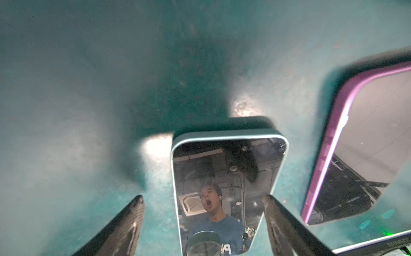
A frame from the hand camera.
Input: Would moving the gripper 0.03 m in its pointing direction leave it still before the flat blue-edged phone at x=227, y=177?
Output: no
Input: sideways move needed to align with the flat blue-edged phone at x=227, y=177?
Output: Looks like 0.018 m to the right.
